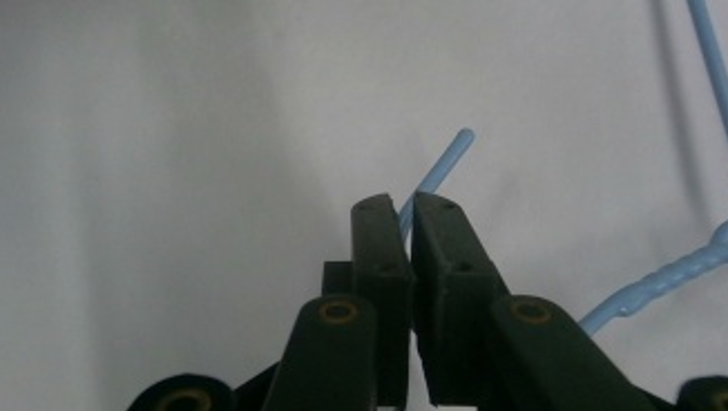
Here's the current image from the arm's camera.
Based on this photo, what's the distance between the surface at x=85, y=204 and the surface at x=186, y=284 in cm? ~4.4 cm
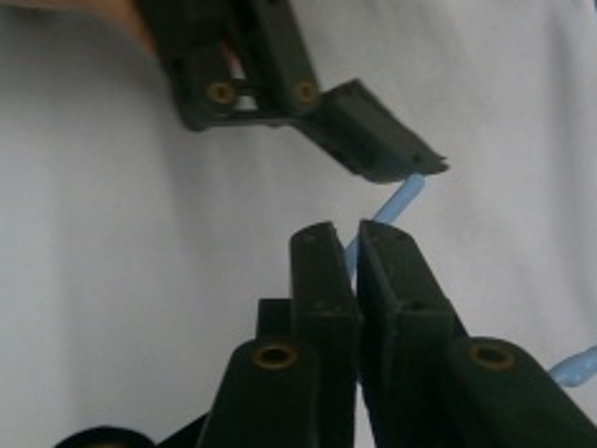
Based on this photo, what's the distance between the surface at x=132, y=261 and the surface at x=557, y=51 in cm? ~18.6 cm
